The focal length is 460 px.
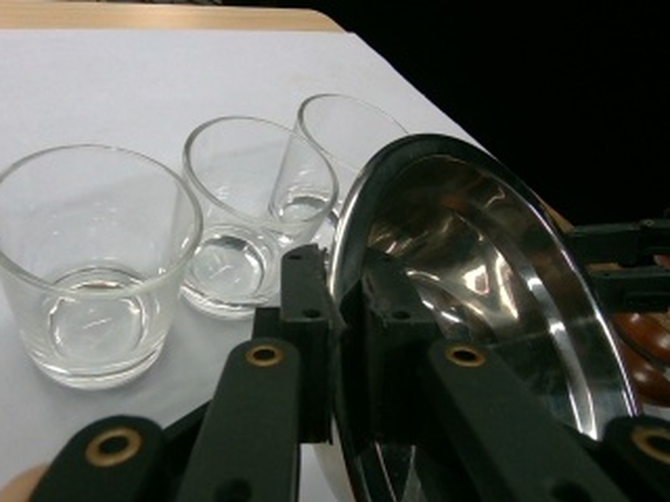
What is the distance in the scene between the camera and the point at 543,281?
173 mm

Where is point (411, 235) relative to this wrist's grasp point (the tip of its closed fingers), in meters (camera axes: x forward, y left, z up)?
(0.042, -0.025, 0.013)

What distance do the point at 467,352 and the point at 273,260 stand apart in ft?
0.644

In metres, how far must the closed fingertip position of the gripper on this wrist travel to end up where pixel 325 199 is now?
0.120

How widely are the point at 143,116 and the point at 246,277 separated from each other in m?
0.163

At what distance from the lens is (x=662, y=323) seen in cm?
38.1

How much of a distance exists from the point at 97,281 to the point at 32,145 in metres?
0.123

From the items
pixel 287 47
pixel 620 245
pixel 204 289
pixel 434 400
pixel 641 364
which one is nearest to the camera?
pixel 434 400

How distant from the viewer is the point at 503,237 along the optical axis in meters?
0.168

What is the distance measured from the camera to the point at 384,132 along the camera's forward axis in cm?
28.8

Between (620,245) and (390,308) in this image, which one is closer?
(390,308)

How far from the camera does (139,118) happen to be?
12.71 inches

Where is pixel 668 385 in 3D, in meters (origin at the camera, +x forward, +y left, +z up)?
(0.325, -0.226, -0.092)

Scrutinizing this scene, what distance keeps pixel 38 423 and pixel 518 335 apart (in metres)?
0.196

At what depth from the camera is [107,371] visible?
0.191 meters

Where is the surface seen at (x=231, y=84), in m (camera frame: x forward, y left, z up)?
(0.397, 0.092, 0.148)

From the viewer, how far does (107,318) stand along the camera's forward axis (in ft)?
0.508

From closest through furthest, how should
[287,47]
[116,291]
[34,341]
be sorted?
[116,291]
[34,341]
[287,47]

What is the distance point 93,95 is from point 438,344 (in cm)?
34.0

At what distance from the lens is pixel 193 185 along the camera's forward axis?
18.6 cm

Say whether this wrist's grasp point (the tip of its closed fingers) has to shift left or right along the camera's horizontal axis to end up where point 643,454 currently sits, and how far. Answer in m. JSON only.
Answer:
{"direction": "right", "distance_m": 0.035}

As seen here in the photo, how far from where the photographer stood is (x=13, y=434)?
17.3 centimetres

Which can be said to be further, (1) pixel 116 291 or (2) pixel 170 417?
(2) pixel 170 417

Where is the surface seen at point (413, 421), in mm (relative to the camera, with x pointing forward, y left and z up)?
(78, -13, -29)

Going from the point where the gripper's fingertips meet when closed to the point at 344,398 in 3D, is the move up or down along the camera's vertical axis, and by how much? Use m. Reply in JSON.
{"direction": "down", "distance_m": 0.019}

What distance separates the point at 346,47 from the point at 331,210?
1.302 feet

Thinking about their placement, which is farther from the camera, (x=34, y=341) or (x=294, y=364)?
(x=34, y=341)
